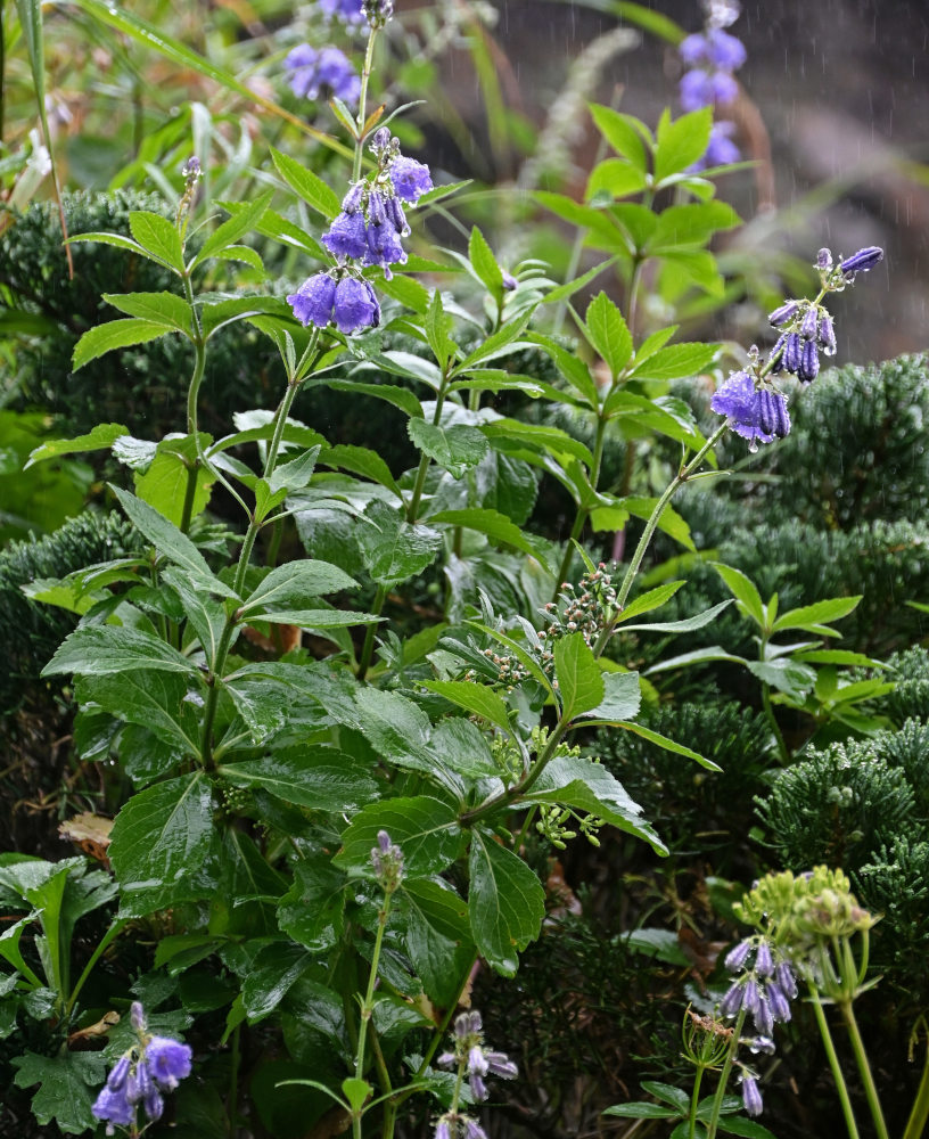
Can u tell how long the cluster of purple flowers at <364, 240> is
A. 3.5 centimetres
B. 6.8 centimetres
B. 6.8 centimetres
